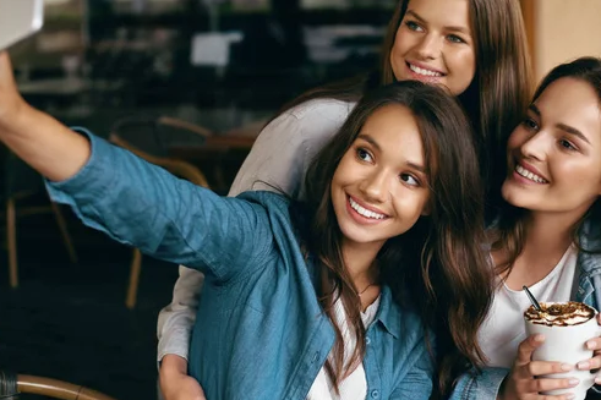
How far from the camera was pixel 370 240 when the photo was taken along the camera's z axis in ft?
5.19

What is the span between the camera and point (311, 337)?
5.06 feet

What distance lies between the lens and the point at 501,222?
1.84 meters

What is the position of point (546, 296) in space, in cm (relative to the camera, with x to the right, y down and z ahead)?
(46, 18, 174)

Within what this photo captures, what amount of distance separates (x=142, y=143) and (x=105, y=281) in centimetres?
85

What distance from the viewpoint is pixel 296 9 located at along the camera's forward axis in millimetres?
7070

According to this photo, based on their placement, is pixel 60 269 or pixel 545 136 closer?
pixel 545 136

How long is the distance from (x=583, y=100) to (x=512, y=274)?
0.35 m

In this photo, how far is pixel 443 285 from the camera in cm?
168

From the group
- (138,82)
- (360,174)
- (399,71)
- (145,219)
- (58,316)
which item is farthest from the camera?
(138,82)

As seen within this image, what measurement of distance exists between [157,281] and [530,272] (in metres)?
3.42

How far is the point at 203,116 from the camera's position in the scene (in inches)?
278

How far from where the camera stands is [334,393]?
1.62 metres

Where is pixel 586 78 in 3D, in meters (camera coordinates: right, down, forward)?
(0.53, -0.22, 1.71)

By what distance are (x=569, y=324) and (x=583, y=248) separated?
13.7 inches

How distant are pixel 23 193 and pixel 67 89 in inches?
101

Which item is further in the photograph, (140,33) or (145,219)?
(140,33)

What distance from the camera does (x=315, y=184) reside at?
167 centimetres

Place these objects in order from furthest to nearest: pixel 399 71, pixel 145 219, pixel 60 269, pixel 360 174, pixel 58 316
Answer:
pixel 60 269
pixel 58 316
pixel 399 71
pixel 360 174
pixel 145 219

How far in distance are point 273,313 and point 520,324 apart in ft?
1.65

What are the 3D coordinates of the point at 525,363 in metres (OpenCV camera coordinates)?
(0.36, 0.27, 1.50)

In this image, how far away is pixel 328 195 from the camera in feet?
5.33

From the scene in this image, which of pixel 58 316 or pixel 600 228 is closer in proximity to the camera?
pixel 600 228
